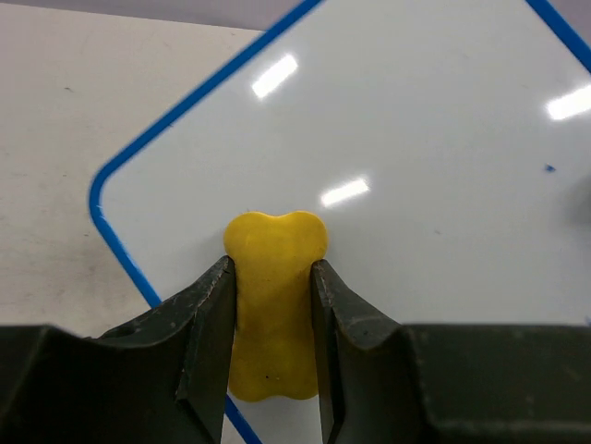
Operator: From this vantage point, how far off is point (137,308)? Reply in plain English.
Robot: Around 29.2 centimetres.
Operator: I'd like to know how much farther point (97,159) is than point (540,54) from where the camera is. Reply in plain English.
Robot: 21.7 centimetres farther.
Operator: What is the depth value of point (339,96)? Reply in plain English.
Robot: 15.9 centimetres or so.
